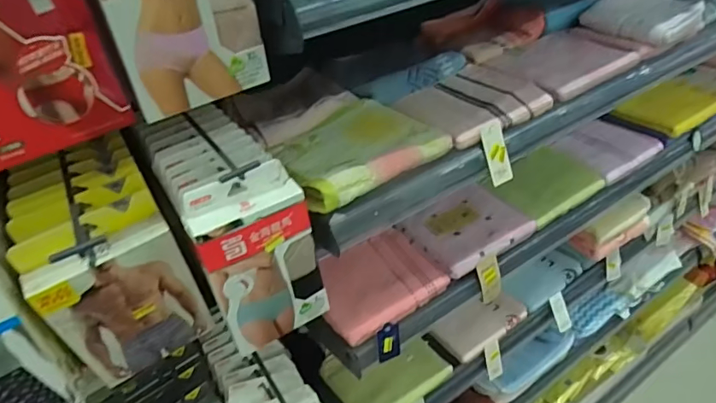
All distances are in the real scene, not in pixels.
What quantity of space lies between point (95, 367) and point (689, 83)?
4.338 ft

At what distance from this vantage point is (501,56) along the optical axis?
0.819 meters

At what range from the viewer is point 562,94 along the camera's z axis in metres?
0.694

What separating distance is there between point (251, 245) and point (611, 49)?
25.43 inches

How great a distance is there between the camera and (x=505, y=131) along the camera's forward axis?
657 millimetres

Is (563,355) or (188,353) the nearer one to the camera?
(188,353)

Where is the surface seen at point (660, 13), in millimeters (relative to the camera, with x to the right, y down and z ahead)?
(494, -307, 787)

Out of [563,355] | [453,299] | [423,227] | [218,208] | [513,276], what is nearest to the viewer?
[218,208]

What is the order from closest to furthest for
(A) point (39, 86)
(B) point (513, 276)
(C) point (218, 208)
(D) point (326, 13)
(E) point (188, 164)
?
(A) point (39, 86), (D) point (326, 13), (C) point (218, 208), (E) point (188, 164), (B) point (513, 276)

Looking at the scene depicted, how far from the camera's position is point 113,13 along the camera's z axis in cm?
34.1

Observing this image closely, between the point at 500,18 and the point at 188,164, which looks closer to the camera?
the point at 188,164

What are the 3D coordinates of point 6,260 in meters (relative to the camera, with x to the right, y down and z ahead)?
(-0.314, 0.053, 0.432)

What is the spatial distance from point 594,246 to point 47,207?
984 millimetres

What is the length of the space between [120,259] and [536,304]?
0.836m

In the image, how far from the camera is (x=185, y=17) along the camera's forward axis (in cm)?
36.9

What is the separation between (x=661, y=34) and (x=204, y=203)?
2.422 ft

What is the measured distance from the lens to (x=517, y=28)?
875mm

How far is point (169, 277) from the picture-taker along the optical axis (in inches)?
20.09

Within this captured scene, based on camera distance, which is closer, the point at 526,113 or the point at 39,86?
the point at 39,86

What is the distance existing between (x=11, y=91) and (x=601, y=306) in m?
1.406

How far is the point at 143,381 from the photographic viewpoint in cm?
74.0

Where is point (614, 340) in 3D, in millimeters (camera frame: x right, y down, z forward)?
(837, 453, 1575)

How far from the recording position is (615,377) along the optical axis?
1.557m
